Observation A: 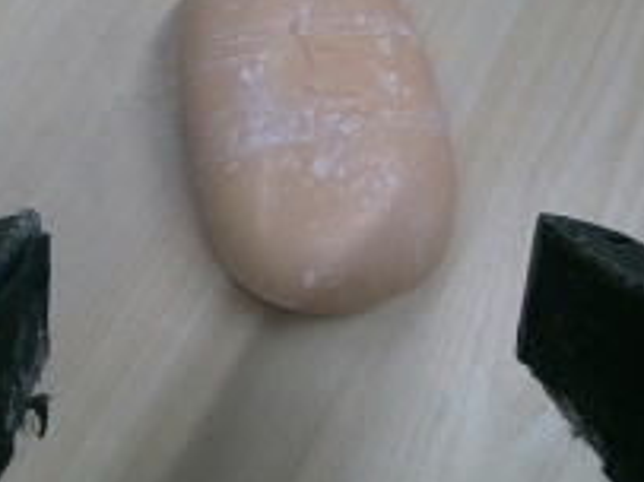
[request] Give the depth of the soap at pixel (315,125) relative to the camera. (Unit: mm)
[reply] About 142 mm from the camera.
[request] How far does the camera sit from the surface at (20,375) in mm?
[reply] Its depth is about 84 mm.
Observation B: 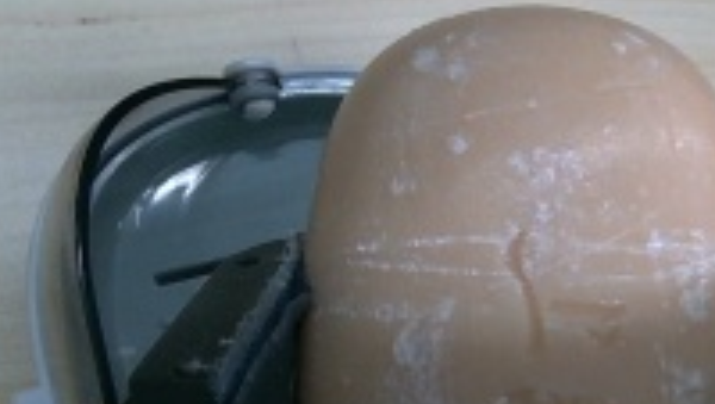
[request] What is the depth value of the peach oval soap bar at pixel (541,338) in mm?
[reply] The depth is 71 mm.
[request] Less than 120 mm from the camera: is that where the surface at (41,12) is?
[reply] no
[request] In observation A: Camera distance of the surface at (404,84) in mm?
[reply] The surface at (404,84) sits about 152 mm away.
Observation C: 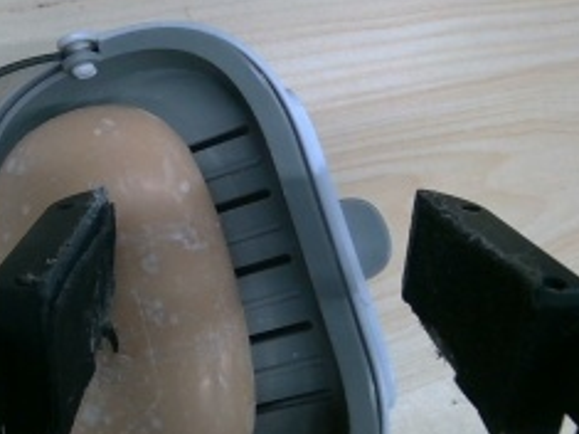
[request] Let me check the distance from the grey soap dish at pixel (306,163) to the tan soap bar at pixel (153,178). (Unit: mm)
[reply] 37 mm
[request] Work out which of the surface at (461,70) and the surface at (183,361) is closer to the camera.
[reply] Going with the surface at (183,361).
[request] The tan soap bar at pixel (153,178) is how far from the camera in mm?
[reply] Around 97 mm.
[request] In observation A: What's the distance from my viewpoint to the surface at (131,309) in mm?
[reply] Looks like 151 mm.
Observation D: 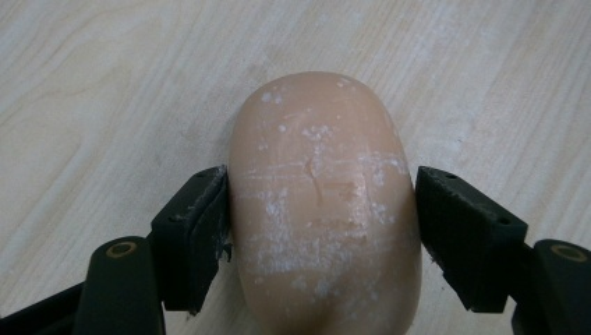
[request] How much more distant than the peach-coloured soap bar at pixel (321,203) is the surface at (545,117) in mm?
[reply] About 47 mm further away.
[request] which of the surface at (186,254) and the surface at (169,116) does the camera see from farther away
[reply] The surface at (169,116) is deeper.
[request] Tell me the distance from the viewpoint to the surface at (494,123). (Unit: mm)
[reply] Roughly 119 mm.
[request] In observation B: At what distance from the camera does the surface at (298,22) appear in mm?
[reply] It's about 208 mm away.
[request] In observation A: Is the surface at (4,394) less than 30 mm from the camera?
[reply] no
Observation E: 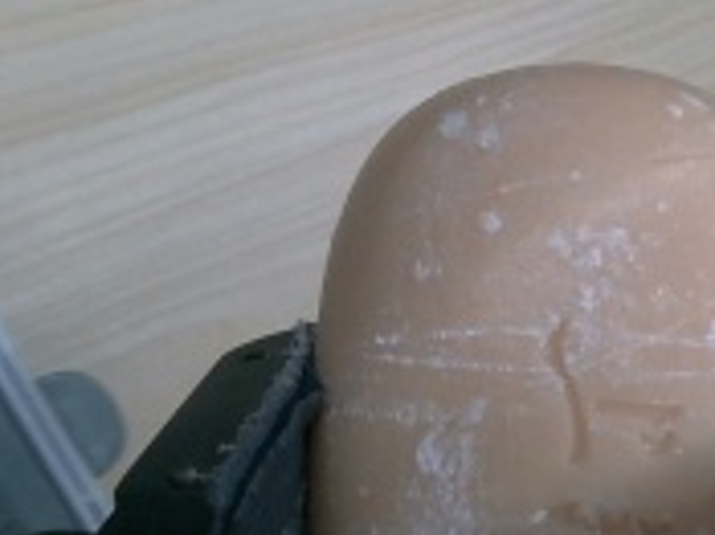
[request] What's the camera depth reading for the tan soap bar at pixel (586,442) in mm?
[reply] It's 70 mm away.
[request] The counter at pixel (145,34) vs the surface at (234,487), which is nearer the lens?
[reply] Pretty sure it's the surface at (234,487).
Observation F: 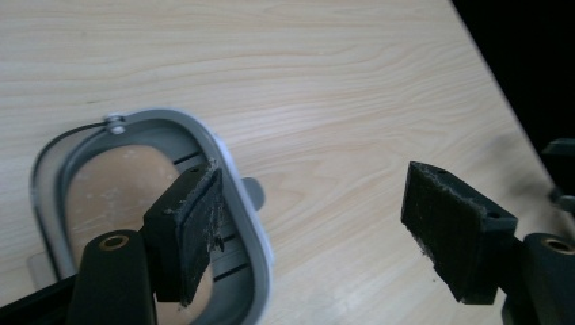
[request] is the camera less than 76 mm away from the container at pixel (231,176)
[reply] no
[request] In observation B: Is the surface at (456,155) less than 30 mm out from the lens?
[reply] no
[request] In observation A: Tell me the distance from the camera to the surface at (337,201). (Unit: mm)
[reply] 139 mm from the camera.
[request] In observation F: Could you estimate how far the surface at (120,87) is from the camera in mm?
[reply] Around 202 mm.
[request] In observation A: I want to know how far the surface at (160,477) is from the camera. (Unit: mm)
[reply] Maybe 142 mm.
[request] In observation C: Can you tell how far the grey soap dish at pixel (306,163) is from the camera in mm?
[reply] Roughly 119 mm from the viewpoint.
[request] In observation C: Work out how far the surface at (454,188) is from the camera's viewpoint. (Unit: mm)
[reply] The depth is 209 mm.
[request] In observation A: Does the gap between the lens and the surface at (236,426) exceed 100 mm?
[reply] yes
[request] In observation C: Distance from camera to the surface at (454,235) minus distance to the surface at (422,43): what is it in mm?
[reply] About -123 mm.
